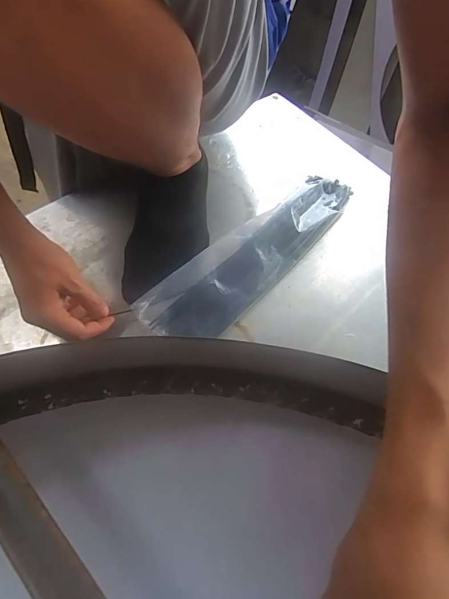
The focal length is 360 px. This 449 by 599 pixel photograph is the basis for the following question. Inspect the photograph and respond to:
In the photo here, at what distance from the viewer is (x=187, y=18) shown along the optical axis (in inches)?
7.14

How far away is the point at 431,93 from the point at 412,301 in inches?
5.34

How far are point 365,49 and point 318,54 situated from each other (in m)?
0.216

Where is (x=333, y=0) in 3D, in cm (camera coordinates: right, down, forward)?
(36.7, -101.0, 108.3)

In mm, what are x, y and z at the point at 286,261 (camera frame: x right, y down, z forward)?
(80, -50, 452)

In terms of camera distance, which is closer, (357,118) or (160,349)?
(160,349)

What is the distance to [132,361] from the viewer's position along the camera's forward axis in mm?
332

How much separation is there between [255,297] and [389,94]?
107.9 cm

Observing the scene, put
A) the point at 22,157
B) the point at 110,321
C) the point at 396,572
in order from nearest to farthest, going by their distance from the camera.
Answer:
the point at 396,572 → the point at 110,321 → the point at 22,157

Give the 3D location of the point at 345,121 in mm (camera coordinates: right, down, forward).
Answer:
(464, -685, 1277)

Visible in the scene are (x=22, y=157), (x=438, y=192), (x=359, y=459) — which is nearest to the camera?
(x=438, y=192)

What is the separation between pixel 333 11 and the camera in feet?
3.612

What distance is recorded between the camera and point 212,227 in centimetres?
47.7

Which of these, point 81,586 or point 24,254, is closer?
point 81,586

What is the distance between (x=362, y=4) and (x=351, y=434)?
127.8 cm

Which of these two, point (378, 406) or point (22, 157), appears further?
point (22, 157)

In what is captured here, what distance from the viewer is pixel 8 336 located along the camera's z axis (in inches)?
16.48

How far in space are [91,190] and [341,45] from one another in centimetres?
114.7

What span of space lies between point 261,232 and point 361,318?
16.4 cm

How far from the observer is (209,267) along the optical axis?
430 millimetres

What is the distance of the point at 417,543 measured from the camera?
171 millimetres

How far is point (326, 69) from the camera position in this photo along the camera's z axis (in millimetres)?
1231

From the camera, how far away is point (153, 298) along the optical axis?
0.427 m
